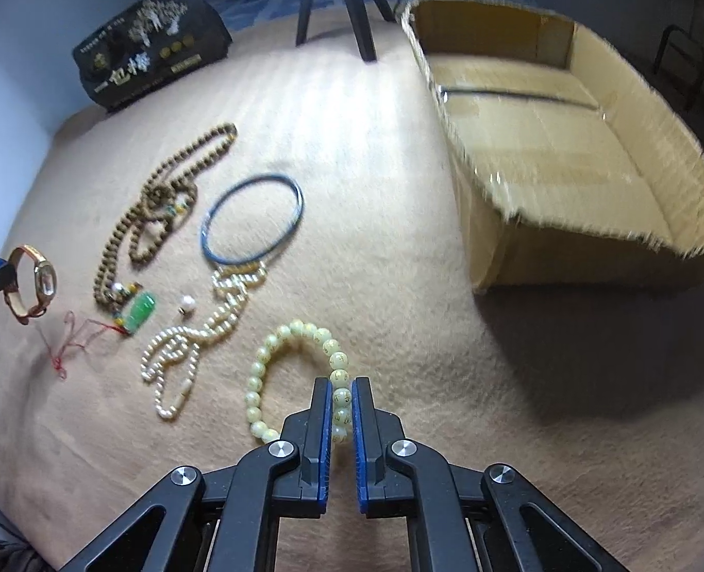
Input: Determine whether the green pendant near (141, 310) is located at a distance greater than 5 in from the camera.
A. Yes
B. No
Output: A
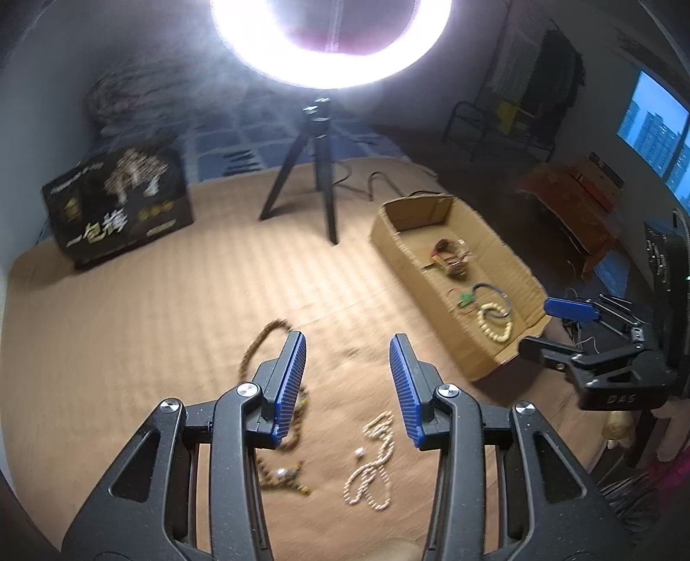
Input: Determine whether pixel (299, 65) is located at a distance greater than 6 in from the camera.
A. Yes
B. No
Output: A
